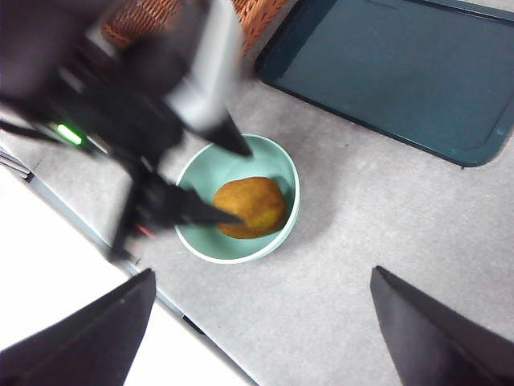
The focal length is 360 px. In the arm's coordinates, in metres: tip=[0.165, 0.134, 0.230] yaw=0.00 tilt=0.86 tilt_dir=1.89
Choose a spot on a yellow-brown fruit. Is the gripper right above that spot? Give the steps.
Yellow-brown fruit: at (249, 205)
Where the gripper would land: (347, 328)
Gap right in the image ≈ -0.071 m
Gap up in the image ≈ 0.099 m
Image right, in the arm's axes = (cos(yaw), sin(yaw)) = (cos(0.00), sin(0.00)) = (1.000, 0.000)
Image up, in the arm's axes = (-sin(yaw), cos(yaw)) = (0.000, 1.000)
Move = gap right × image right + gap up × image up = -0.071 × (1.000, 0.000) + 0.099 × (0.000, 1.000) = (-0.071, 0.099) m
Goal = tip + move = (0.165, 0.134) + (-0.071, 0.099) = (0.094, 0.233) m
Distance to move = √((-0.071)² + 0.099²) = 0.122 m
Lined up (within 0.02 m)? 0.122 ≥ 0.02, so no
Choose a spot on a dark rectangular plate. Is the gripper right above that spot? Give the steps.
Dark rectangular plate: at (393, 71)
Where the gripper would land: (347, 328)
Gap right in the image ≈ 0.068 m
Gap up in the image ≈ 0.245 m
Image right, in the arm's axes = (cos(yaw), sin(yaw)) = (cos(0.00), sin(0.00)) = (1.000, 0.000)
Image up, in the arm's axes = (-sin(yaw), cos(yaw)) = (0.000, 1.000)
Move = gap right × image right + gap up × image up = 0.068 × (1.000, 0.000) + 0.245 × (0.000, 1.000) = (0.068, 0.245) m
Goal = tip + move = (0.165, 0.134) + (0.068, 0.245) = (0.233, 0.379) m
Distance to move = √(0.068² + 0.245²) = 0.254 m
Lined up (within 0.02 m)? 0.254 ≥ 0.02, so no
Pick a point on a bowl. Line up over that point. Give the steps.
Bowl: at (281, 173)
Where the gripper would land: (347, 328)
Gap right in the image ≈ -0.049 m
Gap up in the image ≈ 0.142 m
Image right, in the arm's axes = (cos(yaw), sin(yaw)) = (cos(0.00), sin(0.00)) = (1.000, 0.000)
Image up, in the arm's axes = (-sin(yaw), cos(yaw)) = (0.000, 1.000)
Move = gap right × image right + gap up × image up = -0.049 × (1.000, 0.000) + 0.142 × (0.000, 1.000) = (-0.049, 0.142) m
Goal = tip + move = (0.165, 0.134) + (-0.049, 0.142) = (0.116, 0.276) m
Distance to move = √((-0.049)² + 0.142²) = 0.150 m
Lined up to begin with (within 0.02 m)? 0.150 ≥ 0.02, so no
